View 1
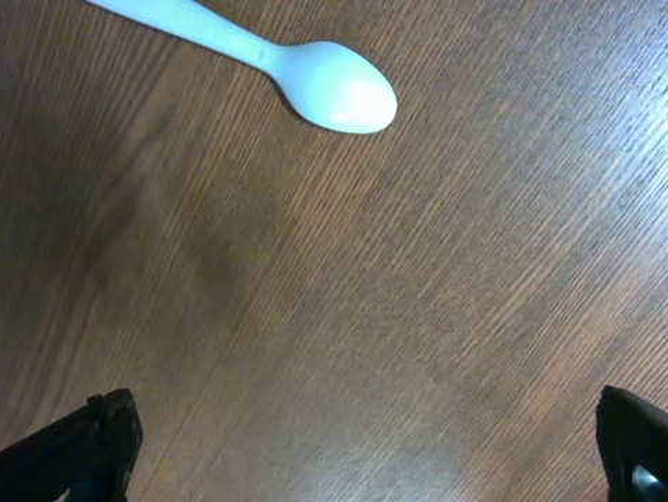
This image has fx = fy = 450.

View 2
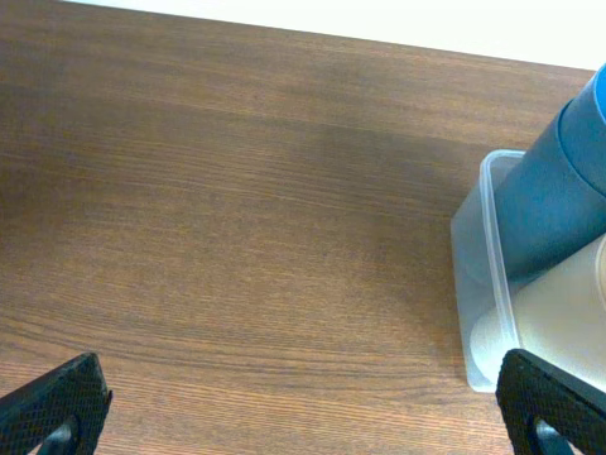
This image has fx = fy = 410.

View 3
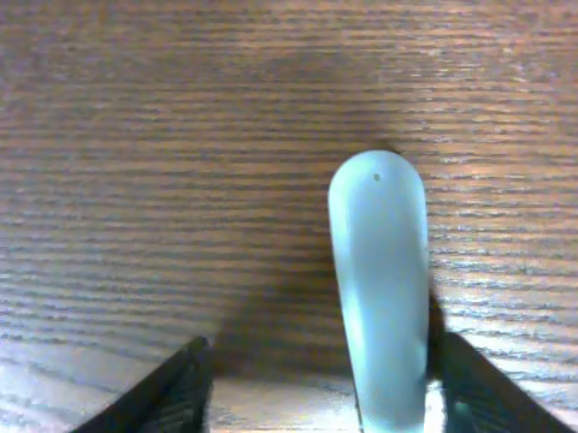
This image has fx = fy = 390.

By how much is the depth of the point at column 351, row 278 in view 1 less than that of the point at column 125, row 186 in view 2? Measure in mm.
176mm.

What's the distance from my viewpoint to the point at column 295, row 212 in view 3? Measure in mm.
95mm.

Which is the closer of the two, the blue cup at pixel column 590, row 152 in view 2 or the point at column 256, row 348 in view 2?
The blue cup at pixel column 590, row 152 in view 2.

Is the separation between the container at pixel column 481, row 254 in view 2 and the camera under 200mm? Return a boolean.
False

